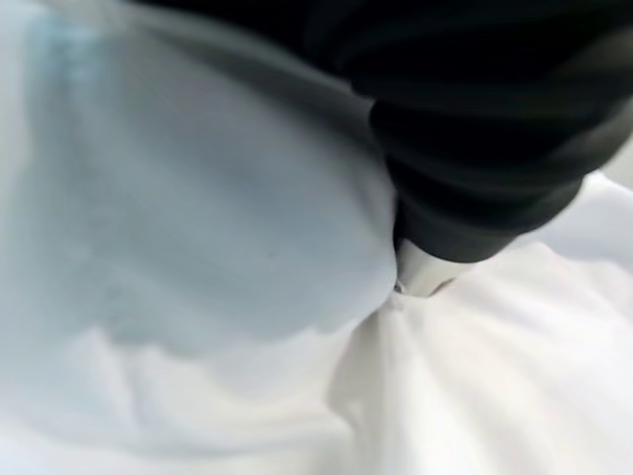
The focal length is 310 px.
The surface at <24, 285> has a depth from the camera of 122 mm.
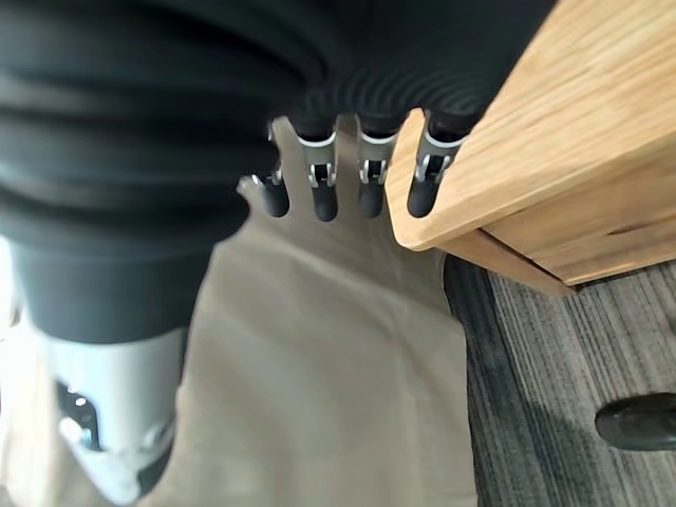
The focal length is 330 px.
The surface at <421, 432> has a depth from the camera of 419 mm.
